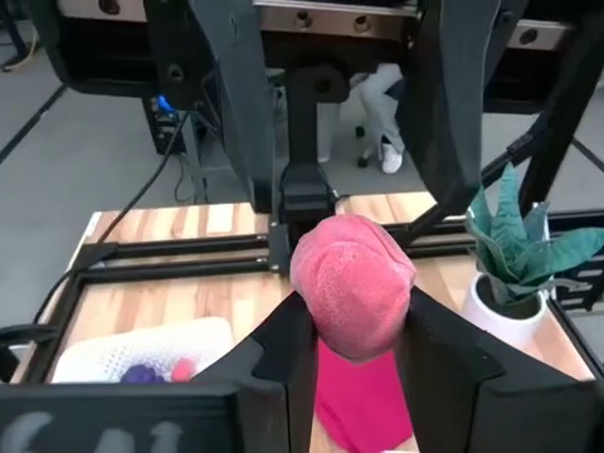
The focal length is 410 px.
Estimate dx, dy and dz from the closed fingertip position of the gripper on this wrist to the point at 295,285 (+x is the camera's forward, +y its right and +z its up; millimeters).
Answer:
(-15, -15, 7)

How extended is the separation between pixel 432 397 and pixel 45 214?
2566 millimetres

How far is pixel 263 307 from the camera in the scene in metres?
0.625

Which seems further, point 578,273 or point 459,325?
point 578,273

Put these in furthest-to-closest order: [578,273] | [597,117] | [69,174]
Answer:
[597,117] → [69,174] → [578,273]

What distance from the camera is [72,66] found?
0.140m

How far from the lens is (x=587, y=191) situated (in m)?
2.250

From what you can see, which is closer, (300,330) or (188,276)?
(300,330)

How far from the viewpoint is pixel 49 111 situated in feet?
10.273

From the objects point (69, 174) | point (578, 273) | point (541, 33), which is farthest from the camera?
point (69, 174)

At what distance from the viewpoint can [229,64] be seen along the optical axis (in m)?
0.097

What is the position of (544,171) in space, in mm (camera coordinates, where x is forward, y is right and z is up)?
(588, 359, 81)

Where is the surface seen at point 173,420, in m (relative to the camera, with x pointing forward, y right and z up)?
(0.036, -0.011, -0.017)

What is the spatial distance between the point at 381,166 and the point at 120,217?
1846 millimetres

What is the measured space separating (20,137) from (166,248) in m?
2.676

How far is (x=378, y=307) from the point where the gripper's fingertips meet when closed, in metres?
0.027

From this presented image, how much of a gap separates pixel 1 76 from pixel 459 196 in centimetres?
466.6

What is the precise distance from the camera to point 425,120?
118 mm

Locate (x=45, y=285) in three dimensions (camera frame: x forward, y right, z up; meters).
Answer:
(1.834, -1.138, -0.261)

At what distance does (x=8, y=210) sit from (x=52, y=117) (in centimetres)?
112.0

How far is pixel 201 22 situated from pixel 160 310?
586 millimetres

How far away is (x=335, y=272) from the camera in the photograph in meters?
0.084

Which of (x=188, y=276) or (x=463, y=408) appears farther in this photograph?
(x=188, y=276)

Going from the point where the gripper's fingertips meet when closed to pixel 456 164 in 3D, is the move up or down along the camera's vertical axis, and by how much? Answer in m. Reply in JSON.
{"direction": "up", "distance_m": 0.035}

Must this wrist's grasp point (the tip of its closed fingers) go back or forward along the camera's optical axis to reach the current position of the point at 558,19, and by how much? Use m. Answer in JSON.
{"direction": "forward", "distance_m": 0.032}

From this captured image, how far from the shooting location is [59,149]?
273.9 centimetres

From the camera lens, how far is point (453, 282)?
0.652 metres
